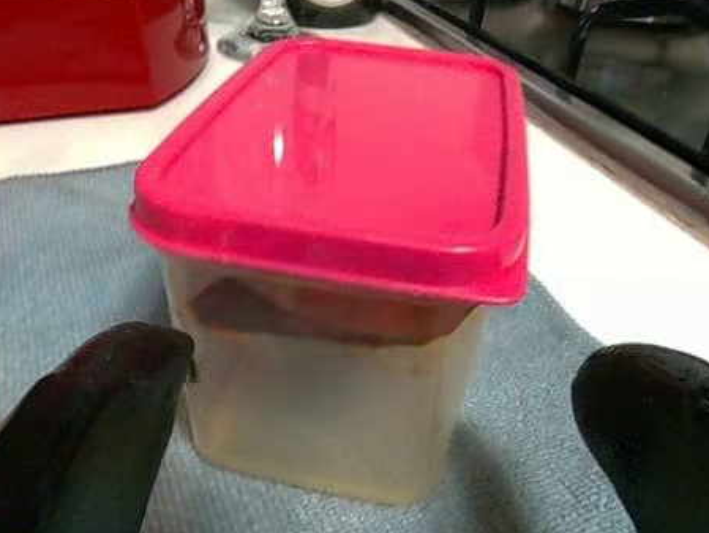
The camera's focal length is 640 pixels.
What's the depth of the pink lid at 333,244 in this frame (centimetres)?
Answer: 9
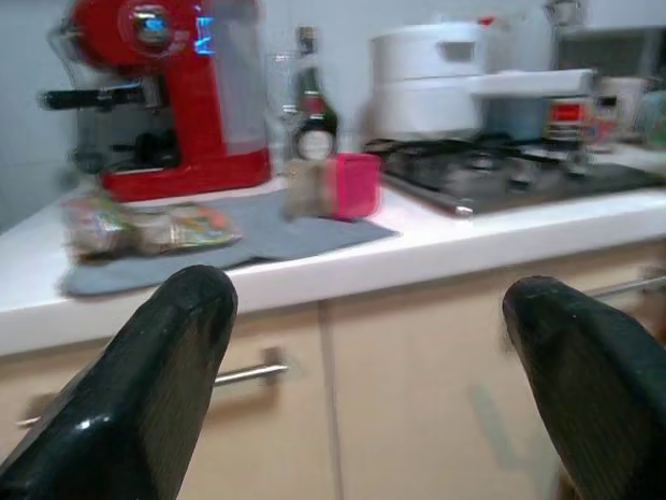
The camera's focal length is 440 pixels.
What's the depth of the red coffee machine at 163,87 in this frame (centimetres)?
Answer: 62
